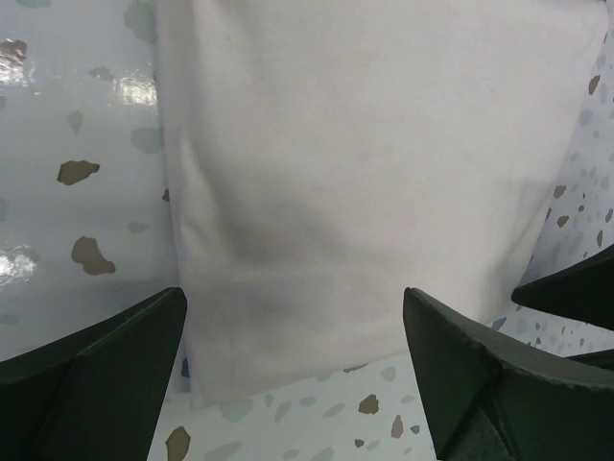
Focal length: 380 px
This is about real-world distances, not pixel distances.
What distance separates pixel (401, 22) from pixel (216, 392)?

Pixel (401, 22) and pixel (216, 392) sit about 0.215 m from each other.

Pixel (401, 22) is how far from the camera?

The distance between the lens and pixel (401, 22) is 0.198 m.

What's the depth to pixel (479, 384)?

Looking through the camera, pixel (479, 384) is about 0.082 m away.

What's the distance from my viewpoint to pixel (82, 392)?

From where the picture was taken, pixel (82, 392) is about 0.080 m away.

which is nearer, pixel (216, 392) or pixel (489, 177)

Comparing pixel (216, 392) with pixel (489, 177), the nearer to the camera is pixel (216, 392).

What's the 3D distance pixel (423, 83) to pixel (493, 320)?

The distance separating pixel (423, 83) and pixel (493, 320) is roughly 0.208 m.

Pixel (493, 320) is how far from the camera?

Seen from the camera, pixel (493, 320) lies at a depth of 0.313 m.

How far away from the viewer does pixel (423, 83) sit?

In this image, the depth of pixel (423, 83) is roughly 0.212 m.

